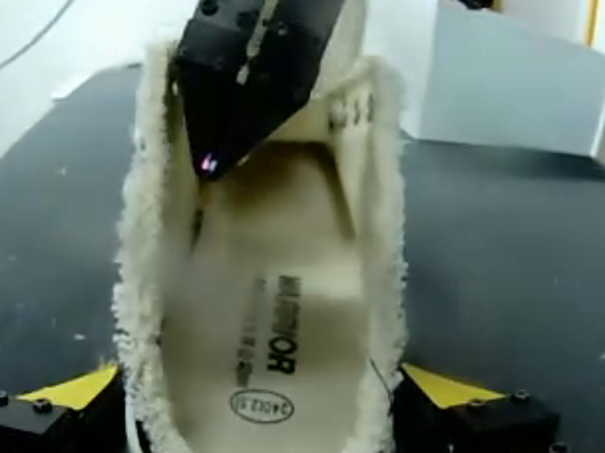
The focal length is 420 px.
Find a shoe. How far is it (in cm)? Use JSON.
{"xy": [259, 291], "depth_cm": 14.6}
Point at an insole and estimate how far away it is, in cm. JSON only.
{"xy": [265, 334], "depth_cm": 12.9}
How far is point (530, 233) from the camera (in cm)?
24.3
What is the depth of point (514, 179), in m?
0.33
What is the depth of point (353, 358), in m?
0.12
